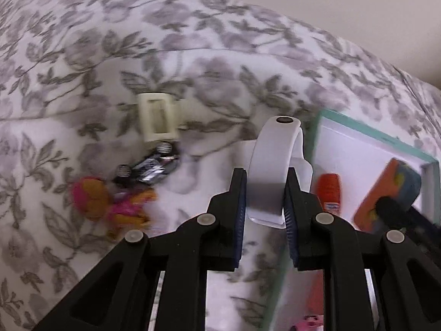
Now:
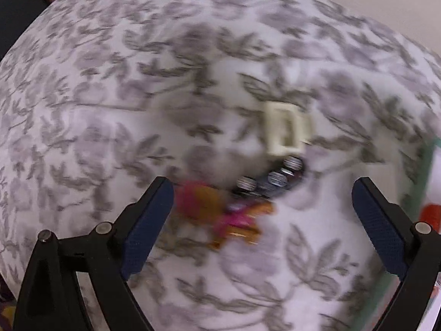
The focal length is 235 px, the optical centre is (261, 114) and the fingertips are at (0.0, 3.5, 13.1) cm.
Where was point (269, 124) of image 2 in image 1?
[142, 114]
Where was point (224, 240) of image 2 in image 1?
[119, 230]
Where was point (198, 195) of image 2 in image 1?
[85, 189]
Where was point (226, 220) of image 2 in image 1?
[114, 210]
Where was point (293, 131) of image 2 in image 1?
[166, 118]
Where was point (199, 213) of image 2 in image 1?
[89, 206]
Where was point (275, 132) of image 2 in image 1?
[148, 121]
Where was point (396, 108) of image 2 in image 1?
[277, 86]
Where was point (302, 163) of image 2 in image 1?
[173, 146]
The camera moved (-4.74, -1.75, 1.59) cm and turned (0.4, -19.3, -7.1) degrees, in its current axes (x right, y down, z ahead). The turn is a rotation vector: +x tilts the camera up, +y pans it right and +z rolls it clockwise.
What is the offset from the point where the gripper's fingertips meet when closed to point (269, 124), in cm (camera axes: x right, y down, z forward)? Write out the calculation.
In image 1: (142, 114)
Lens distortion: too large to triangulate
Depth ≈ 21.5 cm
Right of the camera = (x - centre x) * depth / focal length = (269 - 261) * 21.5 / 235 = 0.7 cm
Down from the camera = (y - centre y) * depth / focal length = (124 - 114) * 21.5 / 235 = 0.9 cm
From the fingertips = (right, down, depth) - fingertips = (0.7, 0.9, 21.5) - (0.0, 3.5, 13.1) = (0.7, -2.6, 8.4) cm
Would the fingertips close on that exact spot? no
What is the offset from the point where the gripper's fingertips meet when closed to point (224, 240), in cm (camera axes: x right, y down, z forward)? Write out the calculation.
In image 1: (119, 230)
Lens distortion: too large to triangulate
Depth ≈ 18.3 cm
Right of the camera ≈ -3.2 cm
Down from the camera ≈ 11.0 cm
From the fingertips = (right, down, depth) - fingertips = (-3.2, 11.0, 18.3) - (0.0, 3.5, 13.1) = (-3.2, 7.5, 5.2) cm
Would the fingertips close on that exact spot? no
